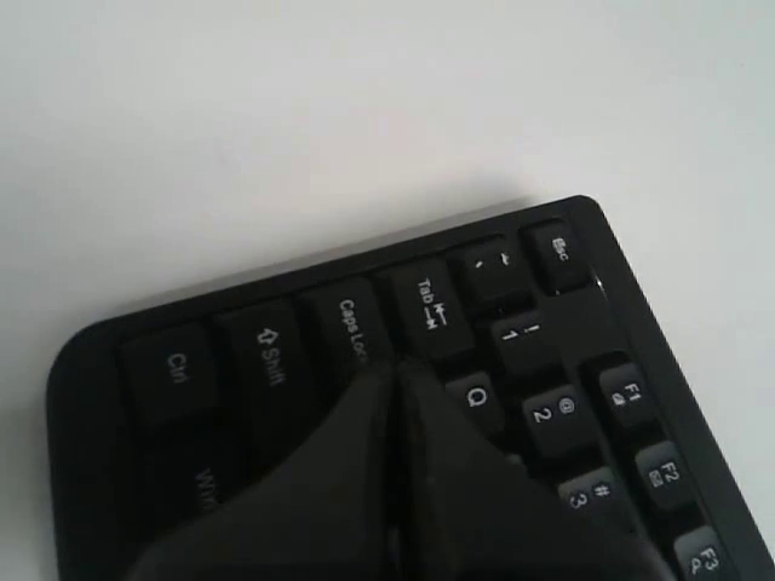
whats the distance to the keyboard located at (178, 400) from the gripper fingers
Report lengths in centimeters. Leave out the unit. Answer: 4.4
